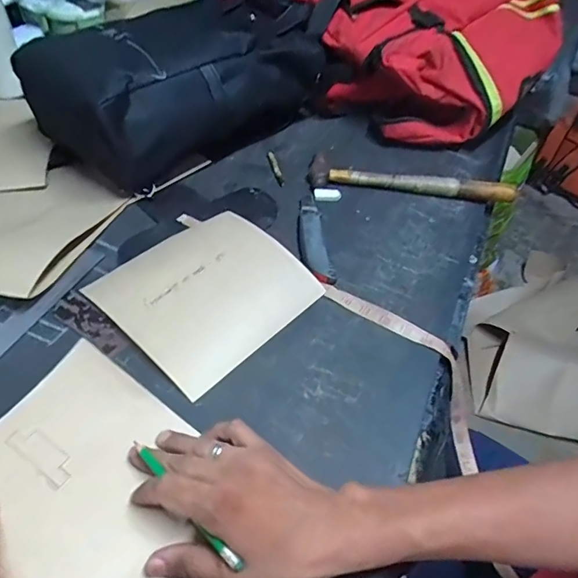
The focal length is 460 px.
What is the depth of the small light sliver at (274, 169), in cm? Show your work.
Edge pixels: (269, 151), (282, 186)
Actual span parallel to the image plane ≈ 5.7 cm
Span in the image = √((282 − 269)² + (186 − 151)²) = 37 px
Depth = focal length × actual span ÷ span in the image = 460 × 5.7 ÷ 37 = 70.9 cm
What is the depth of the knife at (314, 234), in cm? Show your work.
Edge pixels: (304, 197), (326, 283)
Actual span parallel to the image plane ≈ 11.6 cm
Span in the image = √((326 − 304)² + (283 − 197)²) = 89 px
Depth = focal length × actual span ÷ span in the image = 460 × 11.6 ÷ 89 = 60.0 cm
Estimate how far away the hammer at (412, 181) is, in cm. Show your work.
Edge pixels: (308, 171), (517, 188)
Actual span parallel to the image plane ≈ 31.4 cm
Span in the image = √((517 − 308)² + (188 − 171)²) = 210 px
Depth = focal length × actual span ÷ span in the image = 460 × 31.4 ÷ 210 = 68.8 cm
